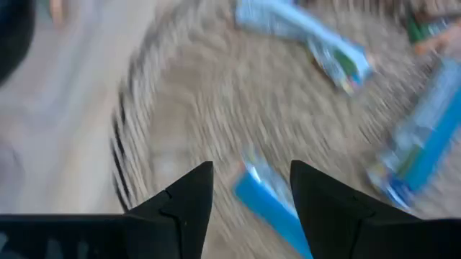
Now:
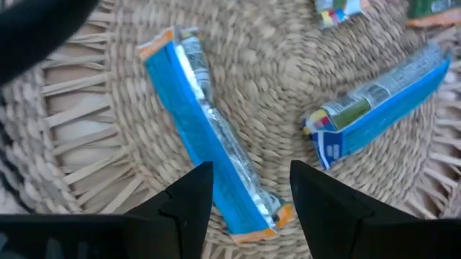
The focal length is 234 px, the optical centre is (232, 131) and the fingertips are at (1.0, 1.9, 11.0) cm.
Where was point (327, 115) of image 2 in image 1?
[389, 171]
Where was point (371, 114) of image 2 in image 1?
[426, 154]
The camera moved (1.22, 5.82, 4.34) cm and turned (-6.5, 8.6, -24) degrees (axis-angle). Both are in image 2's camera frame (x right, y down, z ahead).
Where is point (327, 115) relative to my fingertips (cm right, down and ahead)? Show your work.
In image 1: (389, 171)
Lens distortion: small
Without the rotation = (389, 171) rotated by (6.5, -8.6, 24) degrees = (319, 190)
Shift in y = 190 - 115 = 75 px
Pixels from centre = 190 - 131 = 59 px
Depth = (focal length * move down - pixels from centre * move ahead) / shift = (234 * 5.82 - 59 * 4.34) / 75 = (1361.88 - 256.06) / 75 = 1105.82 / 75 = 14.7 cm
Right of the camera = (x - centre x) * depth / focal length = (327 - 232) * 14.7 / 234 = 6.0 cm
Down from the camera = (y - centre y) * depth / focal length = (115 - 131) * 14.7 / 234 = -1.0 cm
Offset = (right, down, depth) - fingertips = (6.0, -1.0, 14.7) - (1.0, 1.9, 11.0) = (5.0, -2.9, 3.7) cm
Between the fingers? no
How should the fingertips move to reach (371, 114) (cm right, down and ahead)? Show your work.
In image 1: (426, 154)
Lens distortion: small
Without the rotation = (426, 154) rotated by (6.5, -8.6, 24) degrees = (353, 188)
Shift in y = 188 - 114 = 74 px
Pixels from centre = 188 - 131 = 57 px
Depth = (focal length * move down - pixels from centre * move ahead) / shift = (234 * 5.82 - 57 * 4.34) / 74 = (1361.88 - 247.38) / 74 = 1114.5 / 74 = 15.1 cm
Right of the camera = (x - centre x) * depth / focal length = (371 - 232) * 15.1 / 234 = 9.0 cm
Down from the camera = (y - centre y) * depth / focal length = (114 - 131) * 15.1 / 234 = -1.1 cm
Offset = (right, down, depth) - fingertips = (9.0, -1.1, 15.1) - (1.0, 1.9, 11.0) = (8.0, -3.0, 4.1) cm
Between the fingers? no
